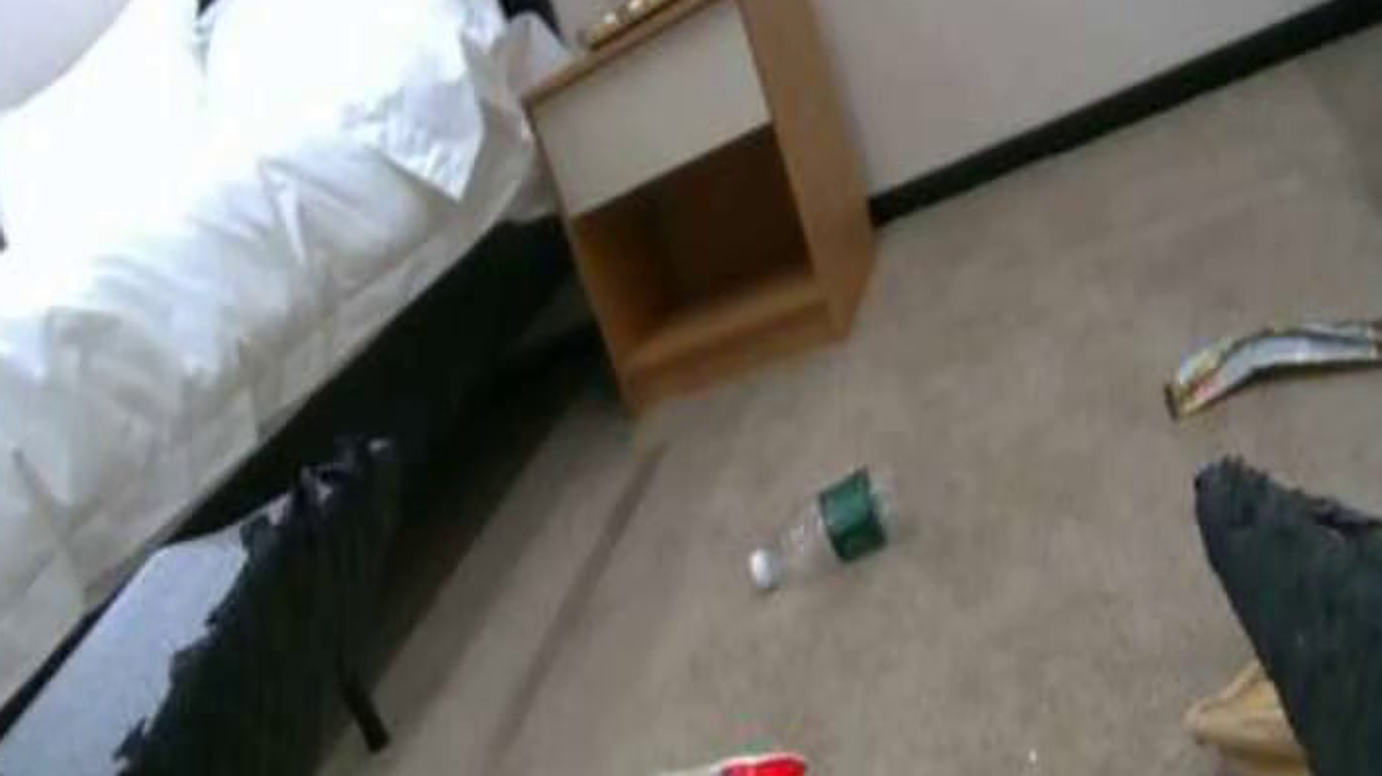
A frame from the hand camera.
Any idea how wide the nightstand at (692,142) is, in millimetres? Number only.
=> 491
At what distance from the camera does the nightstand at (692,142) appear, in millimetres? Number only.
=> 1449
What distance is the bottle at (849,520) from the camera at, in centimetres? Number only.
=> 101.4
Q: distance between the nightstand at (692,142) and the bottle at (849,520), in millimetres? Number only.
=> 628
